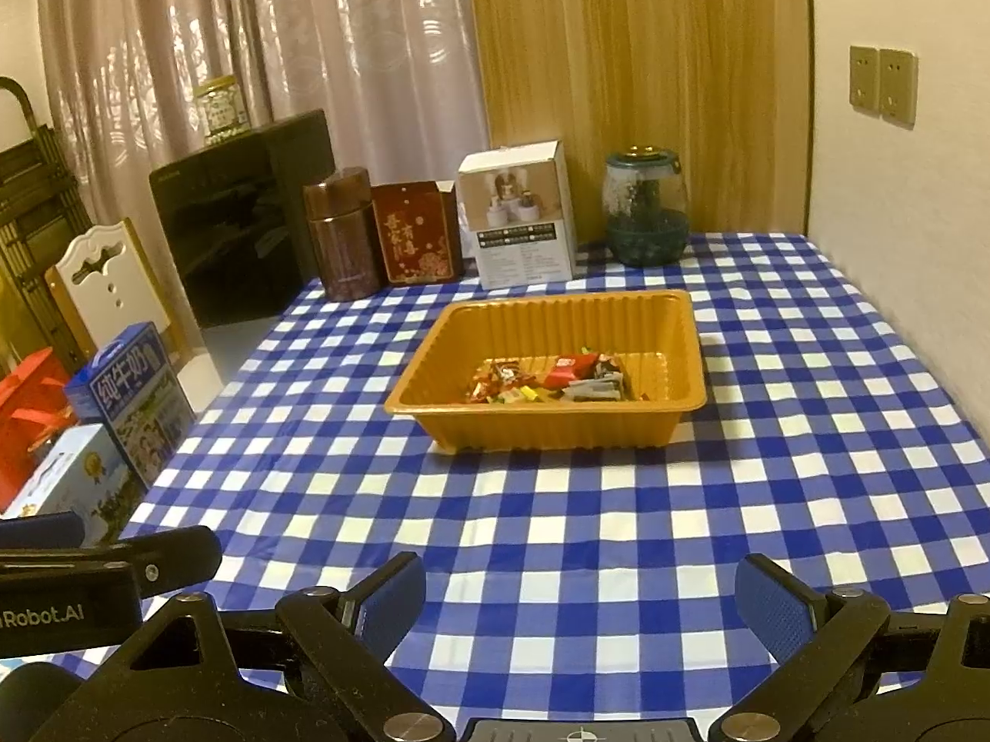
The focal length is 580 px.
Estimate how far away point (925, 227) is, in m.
0.526
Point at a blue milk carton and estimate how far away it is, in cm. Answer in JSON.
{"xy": [127, 389], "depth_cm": 83.4}
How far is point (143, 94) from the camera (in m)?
1.302
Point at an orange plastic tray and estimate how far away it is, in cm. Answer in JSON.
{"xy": [648, 331], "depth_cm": 61.5}
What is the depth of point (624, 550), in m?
0.412
